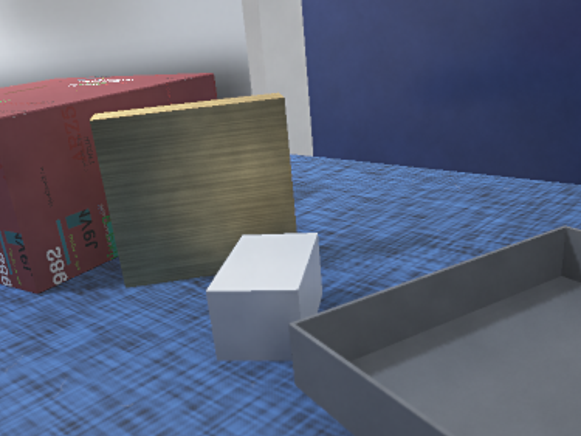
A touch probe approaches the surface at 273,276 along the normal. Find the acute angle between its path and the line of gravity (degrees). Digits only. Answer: 0
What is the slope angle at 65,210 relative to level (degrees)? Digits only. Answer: 90
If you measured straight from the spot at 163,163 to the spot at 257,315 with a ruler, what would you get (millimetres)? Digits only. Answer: 115
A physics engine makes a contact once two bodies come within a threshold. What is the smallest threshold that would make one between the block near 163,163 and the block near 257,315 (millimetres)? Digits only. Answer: 33
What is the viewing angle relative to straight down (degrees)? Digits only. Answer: 72
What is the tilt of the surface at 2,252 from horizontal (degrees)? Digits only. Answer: 90
